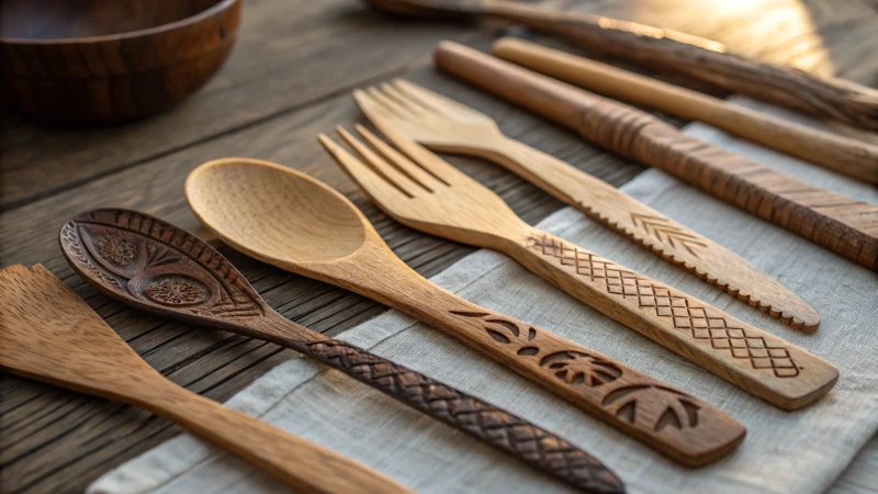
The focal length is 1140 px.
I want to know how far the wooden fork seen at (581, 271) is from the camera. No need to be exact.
33 cm

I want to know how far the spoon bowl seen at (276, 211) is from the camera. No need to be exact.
36 cm

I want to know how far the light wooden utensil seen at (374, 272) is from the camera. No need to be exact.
34 cm

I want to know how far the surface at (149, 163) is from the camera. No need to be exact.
41 cm

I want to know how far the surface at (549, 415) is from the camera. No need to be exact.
30 cm

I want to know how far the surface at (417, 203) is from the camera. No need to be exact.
37 cm

